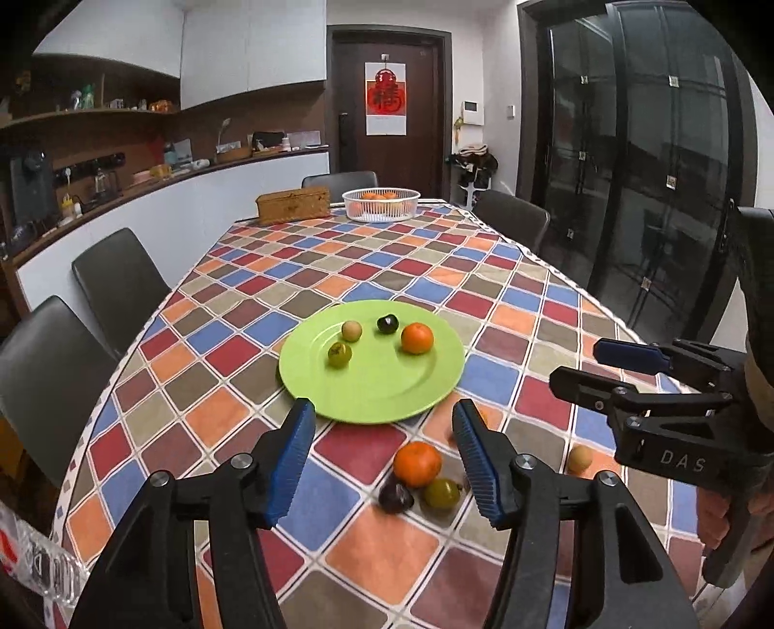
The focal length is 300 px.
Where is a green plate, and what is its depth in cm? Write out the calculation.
Pixel: (373, 392)
Endpoints: (278, 361), (465, 361)
Span in pixels = 465 - 278 = 187 px
Actual span ≈ 21.7 cm
Depth = focal length × actual span / span in pixels = 300 × 21.7 / 187 = 34.8 cm
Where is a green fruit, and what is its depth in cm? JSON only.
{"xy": [339, 354], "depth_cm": 33.6}
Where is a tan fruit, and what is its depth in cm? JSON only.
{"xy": [579, 458], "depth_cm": 21.4}
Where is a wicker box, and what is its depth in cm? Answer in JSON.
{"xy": [293, 204], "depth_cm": 91.5}
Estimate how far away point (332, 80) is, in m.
1.625
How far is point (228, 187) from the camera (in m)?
1.649
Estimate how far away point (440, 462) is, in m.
0.226
